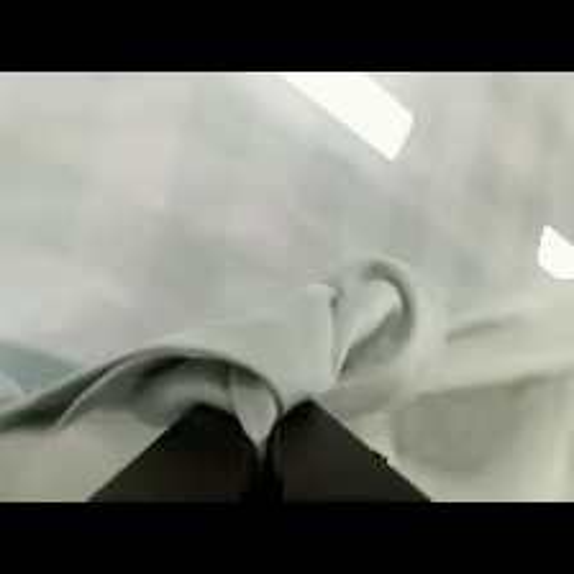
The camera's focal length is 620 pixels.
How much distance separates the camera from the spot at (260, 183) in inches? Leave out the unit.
13.2
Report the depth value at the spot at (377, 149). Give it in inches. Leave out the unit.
15.5
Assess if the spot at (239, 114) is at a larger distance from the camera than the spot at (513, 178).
no
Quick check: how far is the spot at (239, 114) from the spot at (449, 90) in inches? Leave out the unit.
7.5
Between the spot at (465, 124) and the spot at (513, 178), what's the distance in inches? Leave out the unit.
2.9
